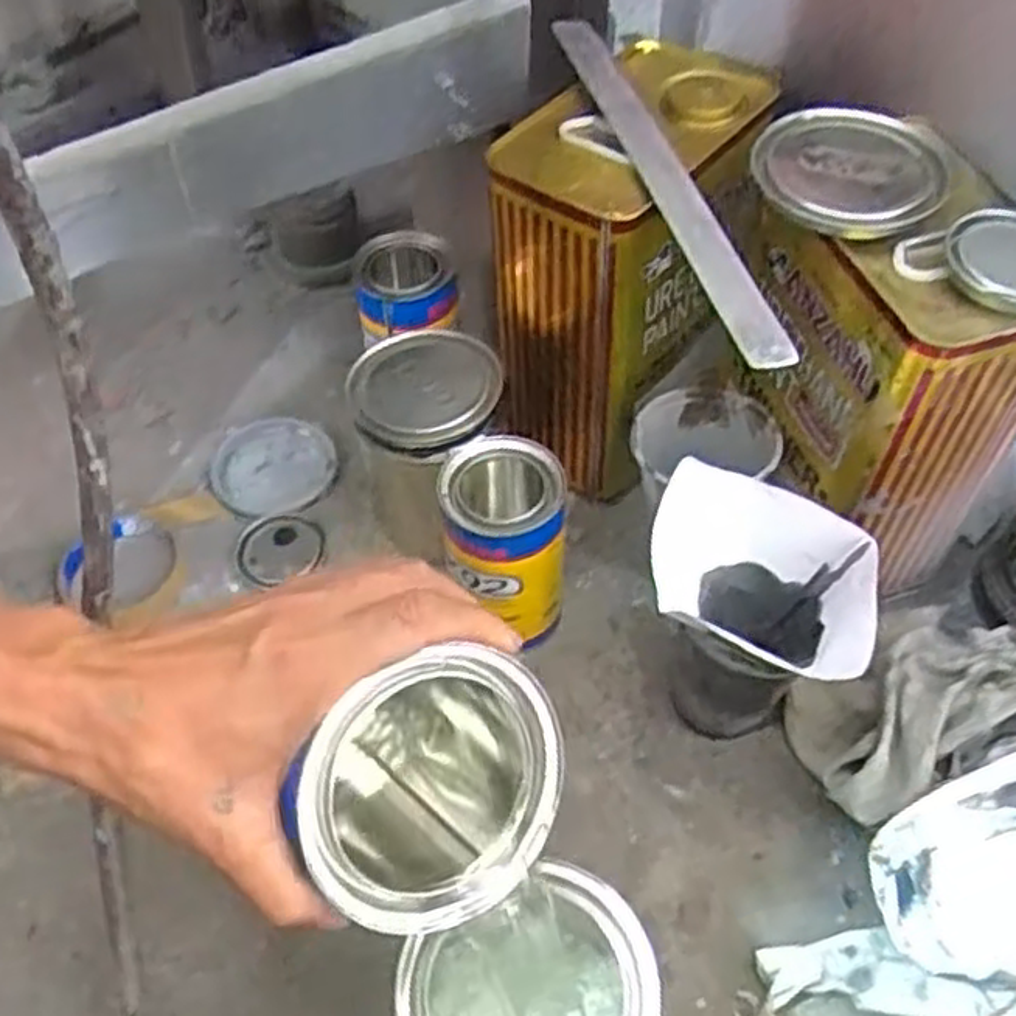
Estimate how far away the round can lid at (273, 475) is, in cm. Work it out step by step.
Opposite edges: (208, 468), (338, 468)
Physical span ≈ 10.0 cm
Span in pixels = 338 - 208 = 130 px
Focal length ≈ 1010 px
Depth = focal length · physical span / span in pixels = 1010 · 10.0 / 130 = 77.7 cm
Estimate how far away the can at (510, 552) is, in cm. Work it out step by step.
Opposite edges: (524, 437), (524, 644)
Physical span ≈ 12.8 cm
Span in pixels = 644 - 437 = 207 px
Depth = focal length · physical span / span in pixels = 1010 · 12.8 / 207 = 62.5 cm
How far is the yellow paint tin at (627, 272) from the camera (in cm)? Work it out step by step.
Opposite edges: (663, 41), (582, 494)
Physical span ≈ 30.3 cm
Span in pixels = √((663 - 582)² + (494 - 41)²) = 460 px
Depth = focal length · physical span / span in pixels = 1010 · 30.3 / 460 = 66.5 cm
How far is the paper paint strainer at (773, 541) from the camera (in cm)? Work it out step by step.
Opposite edges: (652, 527), (877, 617)
Physical span ≈ 12.8 cm
Span in pixels = √((877 - 652)² + (617 - 527)²) = 242 px
Depth = focal length · physical span / span in pixels = 1010 · 12.8 / 242 = 53.4 cm
